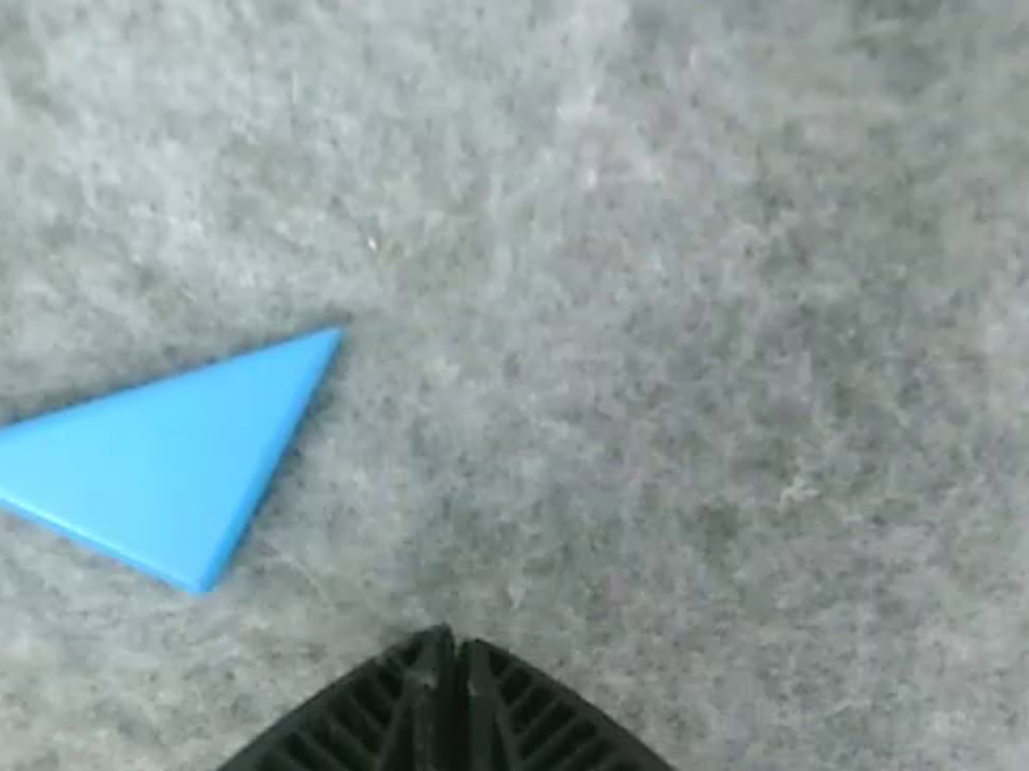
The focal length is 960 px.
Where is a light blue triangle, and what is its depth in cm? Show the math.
Location: (153, 467)
Edge pixels: (124, 388), (186, 590)
Apparent span = √((186 - 124)² + (590 - 388)²) = 211 px
Real span ≈ 2.3 cm
Distance from the camera = focal length × real span / apparent span = 960 × 2.3 / 211 = 10.5 cm
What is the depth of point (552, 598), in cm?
12.2
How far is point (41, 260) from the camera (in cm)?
11.1
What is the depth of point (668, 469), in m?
0.121
